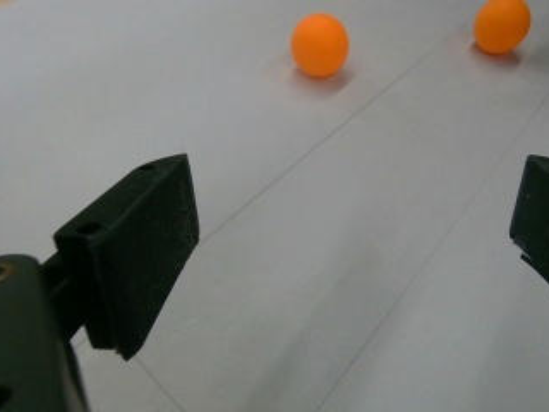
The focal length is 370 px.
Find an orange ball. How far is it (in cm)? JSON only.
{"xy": [319, 38], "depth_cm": 23.9}
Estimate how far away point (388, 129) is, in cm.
23.9
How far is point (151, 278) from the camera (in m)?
0.08
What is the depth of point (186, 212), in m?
0.09
